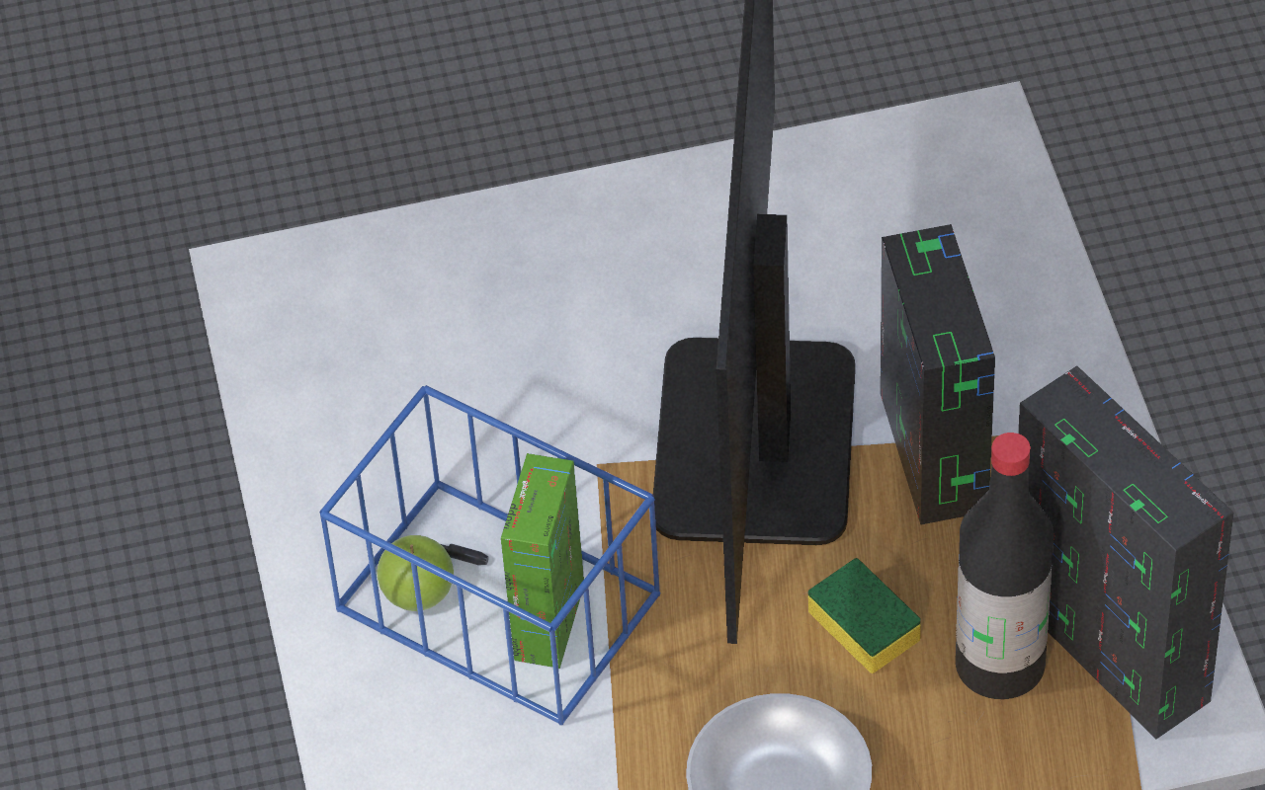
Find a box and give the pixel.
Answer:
[1128,551]

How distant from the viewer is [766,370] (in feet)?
11.751

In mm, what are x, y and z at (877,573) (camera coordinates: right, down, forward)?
(210, 153, 3618)

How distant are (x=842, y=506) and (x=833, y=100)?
1.274 m

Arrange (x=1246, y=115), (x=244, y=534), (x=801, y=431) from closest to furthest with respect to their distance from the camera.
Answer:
(x=801, y=431), (x=244, y=534), (x=1246, y=115)

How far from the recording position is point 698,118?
190.51 inches

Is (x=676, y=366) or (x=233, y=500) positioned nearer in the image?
(x=676, y=366)

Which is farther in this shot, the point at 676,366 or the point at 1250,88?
the point at 1250,88

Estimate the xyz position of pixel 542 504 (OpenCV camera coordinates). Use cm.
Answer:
(-7.4, 8.9, 345.5)

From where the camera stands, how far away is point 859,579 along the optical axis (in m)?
3.576

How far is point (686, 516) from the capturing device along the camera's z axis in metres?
3.650

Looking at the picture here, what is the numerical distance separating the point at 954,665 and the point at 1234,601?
913mm

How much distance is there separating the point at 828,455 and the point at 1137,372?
981 mm

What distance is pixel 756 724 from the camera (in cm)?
350.9

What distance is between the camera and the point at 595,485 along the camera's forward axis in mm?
3689

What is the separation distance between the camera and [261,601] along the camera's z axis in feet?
14.594

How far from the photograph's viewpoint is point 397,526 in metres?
3.661

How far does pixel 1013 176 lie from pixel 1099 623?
22.33 inches
